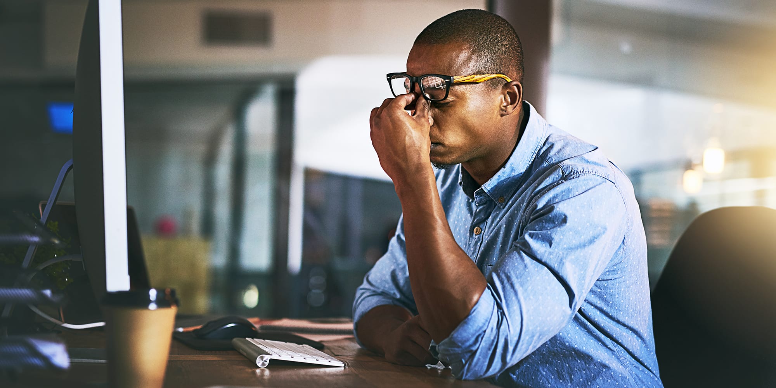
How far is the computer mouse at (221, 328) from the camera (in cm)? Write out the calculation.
Opposite edges: (192, 332), (254, 325)
Actual size ≈ 13.1 cm
Size in pixels = √((254 − 192)² + (332 − 325)²) = 62 px
Focal length ≈ 620 px
Depth = focal length × actual size / size in pixels = 620 × 13.1 / 62 = 131.0 cm
